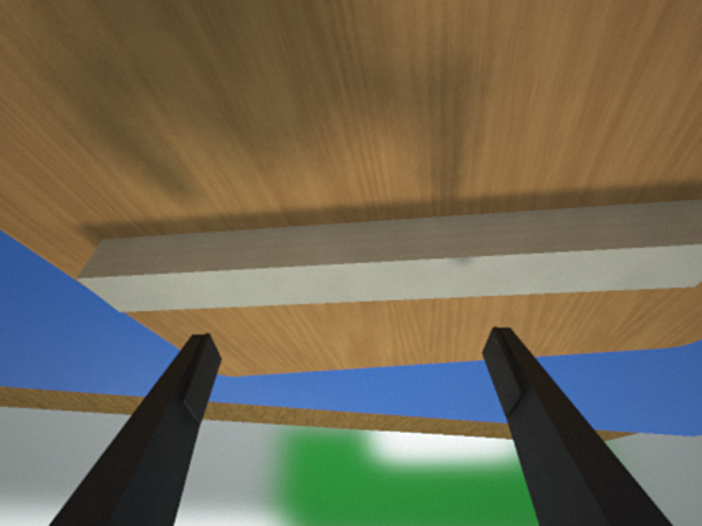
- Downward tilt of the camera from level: 39°
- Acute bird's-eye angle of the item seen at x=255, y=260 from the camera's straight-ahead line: 83°
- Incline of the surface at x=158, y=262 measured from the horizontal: 90°
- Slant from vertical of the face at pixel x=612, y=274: 90°
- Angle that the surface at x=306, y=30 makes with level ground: 0°
